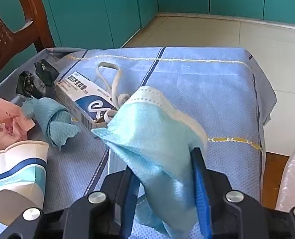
Of the blue cloth at pixel (206, 88) and the blue face mask at pixel (159, 143), which is a longer way from the camera? Answer in JSON. Answer: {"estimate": "blue cloth"}
Of the surface at (155, 76) and the surface at (204, 118), which is a longer way from the camera? Answer in JSON. Answer: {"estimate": "surface at (155, 76)"}
Of the surface at (167, 43) and the surface at (147, 221), which is a longer way from the camera? Answer in JSON. Answer: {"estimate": "surface at (167, 43)"}
Of the surface at (41, 18) and the surface at (233, 17), which is a longer way from the camera? Answer in JSON. Answer: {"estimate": "surface at (233, 17)"}
So how far away from us is the surface at (190, 9) in this picture? (Unit: meters) Answer in JSON. Answer: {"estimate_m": 1.573}
